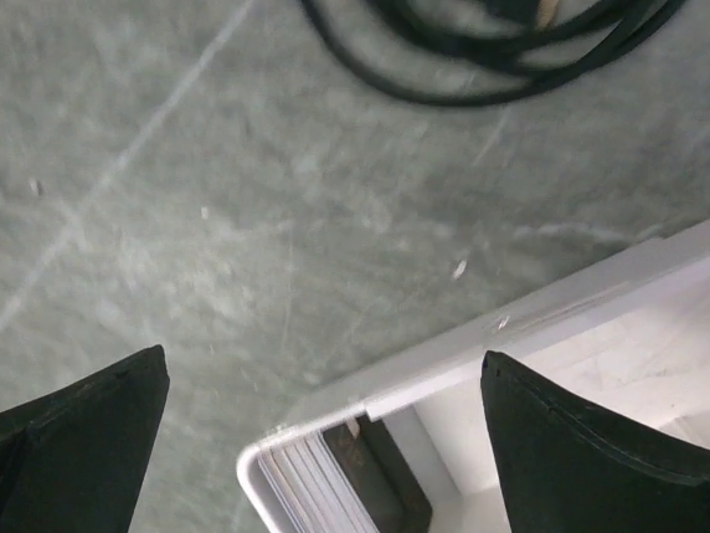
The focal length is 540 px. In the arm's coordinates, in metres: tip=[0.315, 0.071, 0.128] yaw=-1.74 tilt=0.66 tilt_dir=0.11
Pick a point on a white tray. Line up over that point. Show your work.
White tray: pixel (694, 332)
Spot straight below the gripper: (382, 277)
Error right in the picture ~ 0.140 m
Error up in the picture ~ -0.019 m
Picture right, in the arm's axes = (cos(yaw), sin(yaw)) = (cos(-1.74), sin(-1.74)) = (-0.168, -0.986)
Picture up, in the arm's axes = (-sin(yaw), cos(yaw)) = (0.986, -0.168)
Move = error right * picture right + error up * picture up = 0.140 * (-0.168, -0.986) + (-0.019) * (0.986, -0.168) = (-0.042, -0.135) m
Target = tip + move = (0.315, 0.071) + (-0.042, -0.135) = (0.273, -0.064) m
Distance to move = sqrt((-0.042)**2 + (-0.135)**2) = 0.141 m
Already lined up (within 0.02 m)? 0.141 >= 0.02, so no
